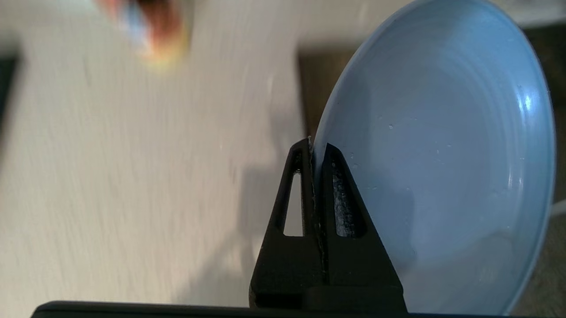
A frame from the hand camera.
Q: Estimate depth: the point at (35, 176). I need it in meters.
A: about 0.287 meters
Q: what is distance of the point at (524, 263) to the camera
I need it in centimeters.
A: about 18.8 centimeters
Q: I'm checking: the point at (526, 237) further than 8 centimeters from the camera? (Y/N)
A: Y
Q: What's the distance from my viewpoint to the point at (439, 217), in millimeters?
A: about 193 millimeters
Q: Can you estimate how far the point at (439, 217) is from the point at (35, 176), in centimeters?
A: about 36.8 centimeters
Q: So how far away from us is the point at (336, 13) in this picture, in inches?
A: about 14.1 inches
